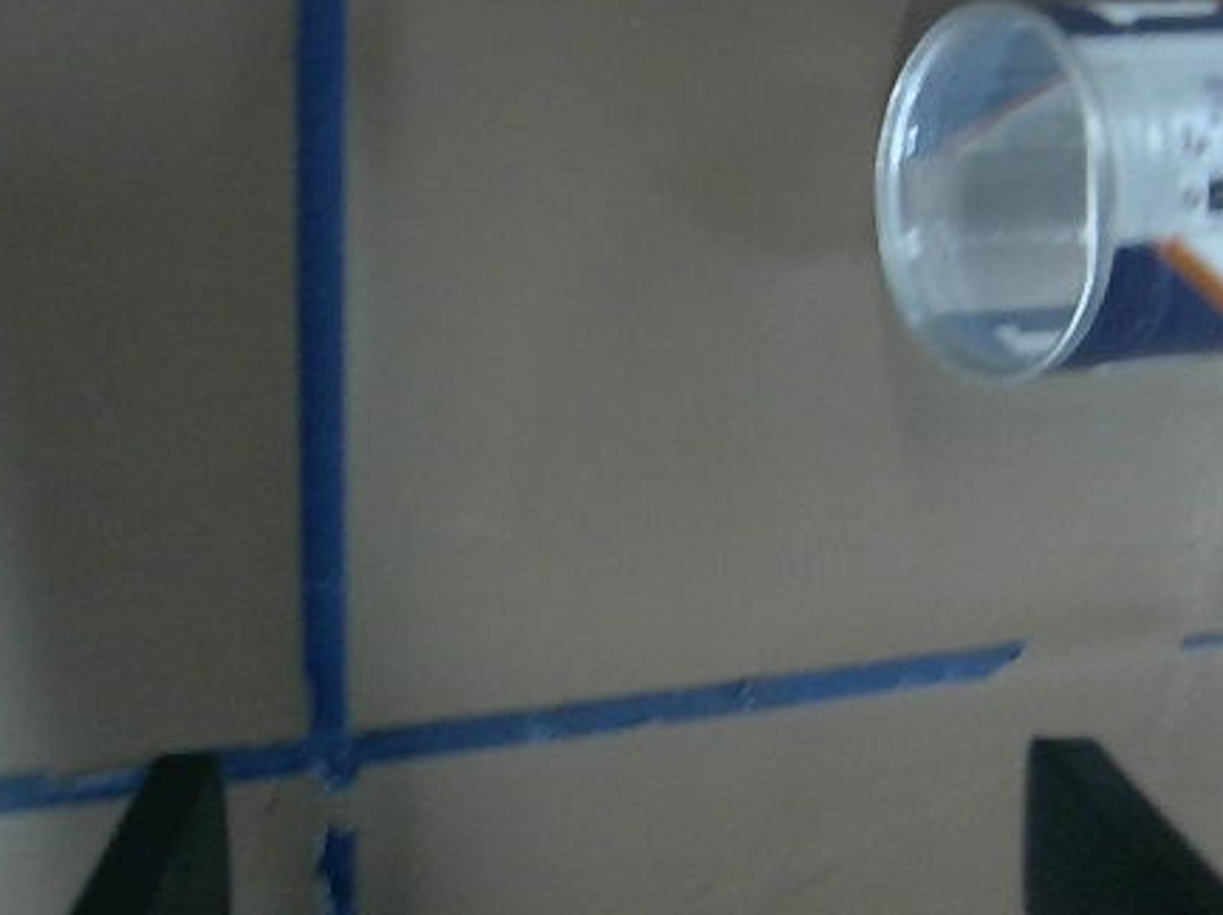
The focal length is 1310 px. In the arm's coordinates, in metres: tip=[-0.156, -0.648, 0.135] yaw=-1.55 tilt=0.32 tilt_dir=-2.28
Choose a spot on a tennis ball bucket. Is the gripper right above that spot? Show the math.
Tennis ball bucket: at (1162, 176)
Spot straight below the gripper: (418, 384)
Offset right in the picture ≈ 0.129 m
Offset up in the picture ≈ 0.051 m
Picture right, in the arm's axes = (cos(yaw), sin(yaw)) = (cos(-1.55), sin(-1.55)) = (0.021, -1.000)
Picture up, in the arm's axes = (-sin(yaw), cos(yaw)) = (1.000, 0.021)
Move = offset right × picture right + offset up × picture up = 0.129 × (0.021, -1.000) + 0.051 × (1.000, 0.021) = (0.054, -0.128) m
Target = tip + move = (-0.156, -0.648) + (0.054, -0.128) = (-0.102, -0.776) m
Length of the move = √(0.054² + (-0.128)²) = 0.139 m
Lined up (within 0.02 m)? 0.139 ≥ 0.02, so no
